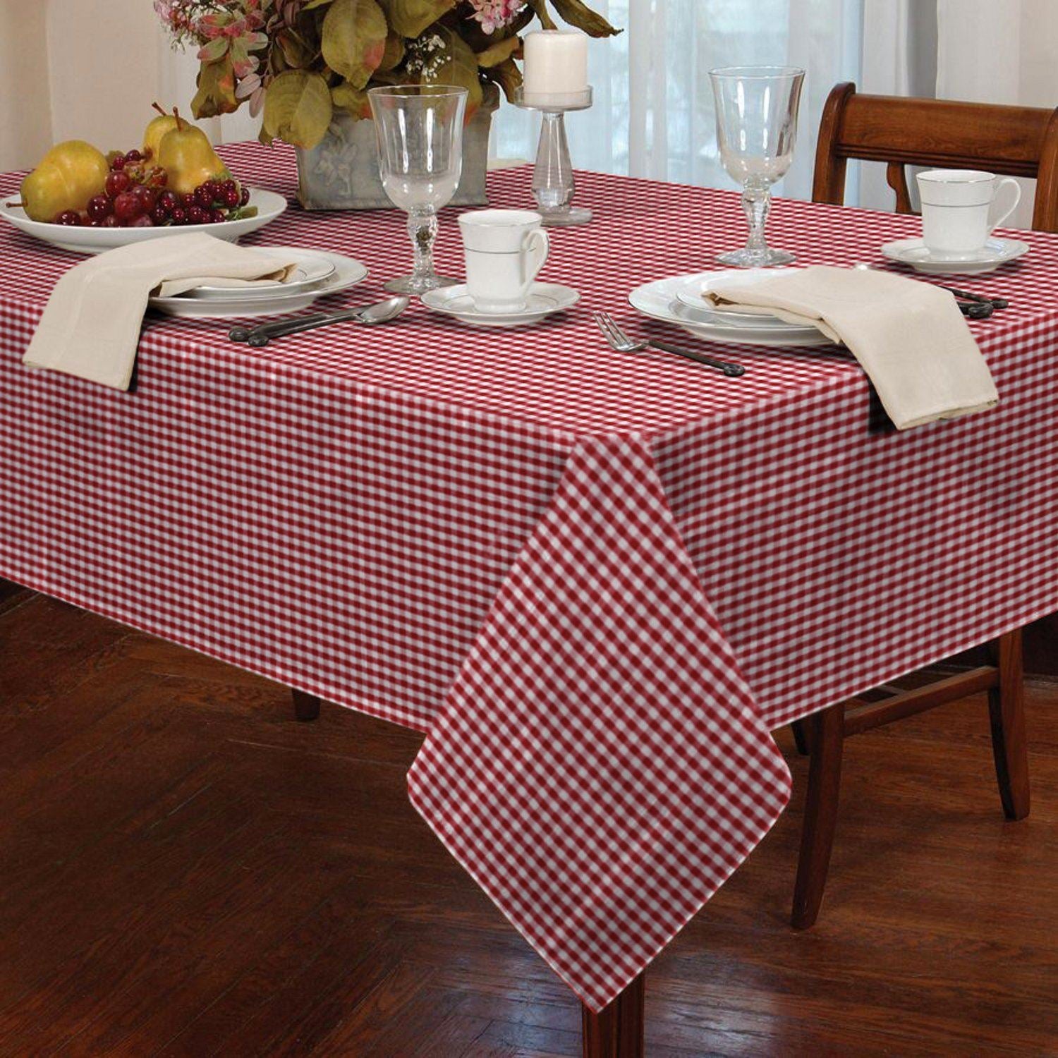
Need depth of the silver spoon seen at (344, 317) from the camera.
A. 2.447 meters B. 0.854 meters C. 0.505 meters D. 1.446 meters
A.

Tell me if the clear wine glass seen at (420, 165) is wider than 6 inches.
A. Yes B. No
B.

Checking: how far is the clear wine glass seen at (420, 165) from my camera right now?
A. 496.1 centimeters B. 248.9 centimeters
B.

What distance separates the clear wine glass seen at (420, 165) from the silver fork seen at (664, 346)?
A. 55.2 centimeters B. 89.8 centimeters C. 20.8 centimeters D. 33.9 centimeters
D.

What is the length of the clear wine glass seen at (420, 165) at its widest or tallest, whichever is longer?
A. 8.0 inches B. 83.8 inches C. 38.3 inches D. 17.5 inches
A.

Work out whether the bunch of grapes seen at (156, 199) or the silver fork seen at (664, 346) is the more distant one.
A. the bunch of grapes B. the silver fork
A.

